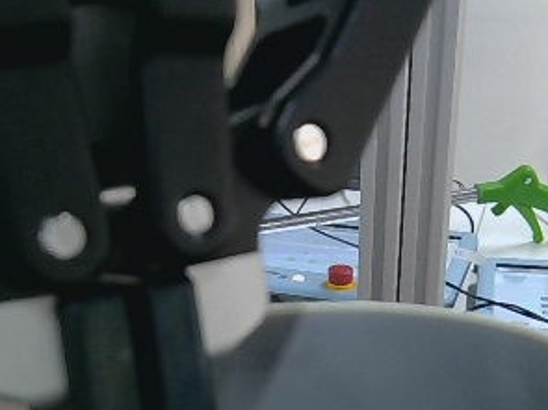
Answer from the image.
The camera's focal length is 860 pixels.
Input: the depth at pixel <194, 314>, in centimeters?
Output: 12.7 cm
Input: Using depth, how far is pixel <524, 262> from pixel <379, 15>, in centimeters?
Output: 92.7 cm
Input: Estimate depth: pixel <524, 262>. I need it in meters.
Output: 1.015 m
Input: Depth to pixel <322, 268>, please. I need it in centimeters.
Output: 100.3 cm
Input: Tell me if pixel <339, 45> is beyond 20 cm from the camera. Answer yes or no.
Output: no
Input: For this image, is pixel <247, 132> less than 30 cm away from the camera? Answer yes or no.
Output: yes
